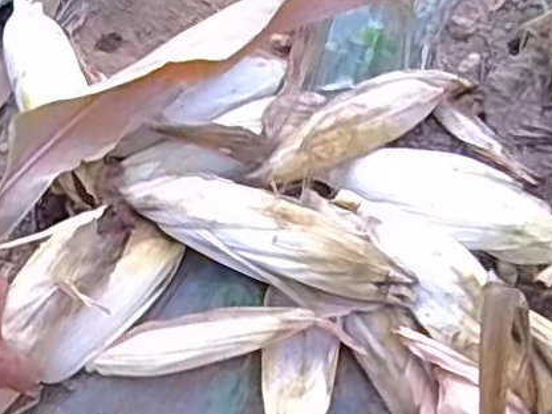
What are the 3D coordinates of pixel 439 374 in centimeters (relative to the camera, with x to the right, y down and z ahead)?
(13.6, 14.1, 67.5)

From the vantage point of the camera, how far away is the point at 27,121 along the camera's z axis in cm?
61.6

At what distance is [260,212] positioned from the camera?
0.664 meters

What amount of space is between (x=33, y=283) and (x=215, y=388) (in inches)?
7.75

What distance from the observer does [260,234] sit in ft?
2.169

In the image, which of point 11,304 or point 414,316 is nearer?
point 11,304

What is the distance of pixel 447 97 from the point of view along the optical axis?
2.673ft

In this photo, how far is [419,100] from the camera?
76.4 cm

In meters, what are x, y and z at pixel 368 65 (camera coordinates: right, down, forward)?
(0.097, -0.150, 0.817)

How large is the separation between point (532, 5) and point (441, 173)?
25.3cm

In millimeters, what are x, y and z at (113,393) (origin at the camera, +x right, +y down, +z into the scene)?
(-146, 167, 680)

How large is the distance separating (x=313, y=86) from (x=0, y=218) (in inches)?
14.24

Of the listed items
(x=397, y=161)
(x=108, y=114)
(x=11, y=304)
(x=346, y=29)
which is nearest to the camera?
(x=11, y=304)

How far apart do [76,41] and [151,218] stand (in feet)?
0.726

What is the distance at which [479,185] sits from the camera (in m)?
0.740

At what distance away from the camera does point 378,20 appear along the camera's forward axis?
83.6 centimetres

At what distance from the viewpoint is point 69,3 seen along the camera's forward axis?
784 mm

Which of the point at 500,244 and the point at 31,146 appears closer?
the point at 31,146

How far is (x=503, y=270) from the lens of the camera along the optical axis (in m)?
0.753

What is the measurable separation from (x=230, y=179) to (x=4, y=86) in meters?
0.256

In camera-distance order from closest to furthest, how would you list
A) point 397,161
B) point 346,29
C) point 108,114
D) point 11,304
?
point 11,304 → point 108,114 → point 397,161 → point 346,29

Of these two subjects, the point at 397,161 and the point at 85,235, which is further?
the point at 397,161

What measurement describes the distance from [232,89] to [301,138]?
88mm
